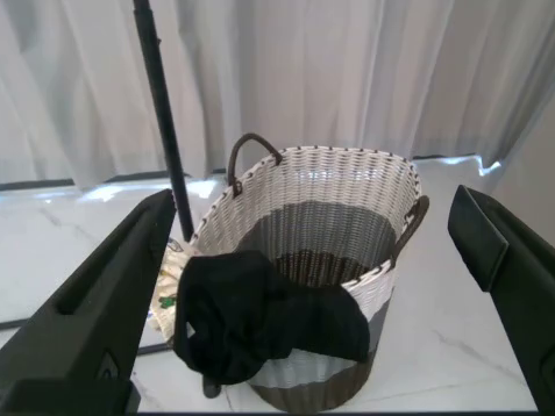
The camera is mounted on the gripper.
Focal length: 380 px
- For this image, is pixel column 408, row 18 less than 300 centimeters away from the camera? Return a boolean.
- True
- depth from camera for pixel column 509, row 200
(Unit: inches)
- 48.2 inches
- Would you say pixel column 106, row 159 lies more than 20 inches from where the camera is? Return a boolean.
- True
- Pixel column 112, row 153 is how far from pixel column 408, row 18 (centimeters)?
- 110.1 centimeters
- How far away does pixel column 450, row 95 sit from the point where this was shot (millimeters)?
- 1377 millimeters
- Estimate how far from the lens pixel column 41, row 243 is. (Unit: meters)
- 1.172 meters
